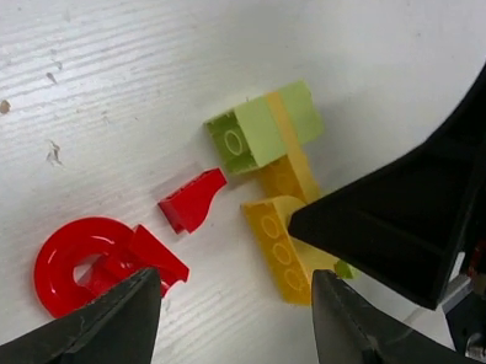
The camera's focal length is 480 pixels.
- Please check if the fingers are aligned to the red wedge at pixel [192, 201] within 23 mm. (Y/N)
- N
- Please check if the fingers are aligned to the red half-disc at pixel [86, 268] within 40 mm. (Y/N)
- N
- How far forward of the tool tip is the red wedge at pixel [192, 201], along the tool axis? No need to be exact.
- Estimated 0.07 m.
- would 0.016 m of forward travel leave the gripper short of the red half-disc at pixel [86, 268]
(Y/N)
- Y
